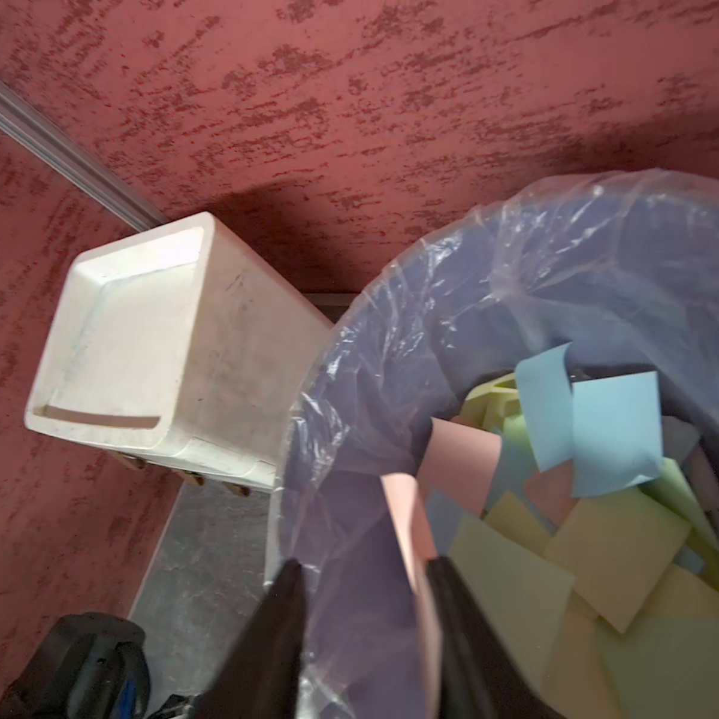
Cropping away the half of the image with the blue sticky note seen at (541, 372), which half would be kept, left or right? -> Left.
Turning the photo 90 degrees so its right edge becomes the bottom, would the pink sticky note seen at (461, 458) be above or below the gripper? -> Below.
In a 1x2 grid whose cells are indexed by increasing x, which cell contains the blue sticky note seen at (541, 372), column 0 or column 1? -> Column 1.
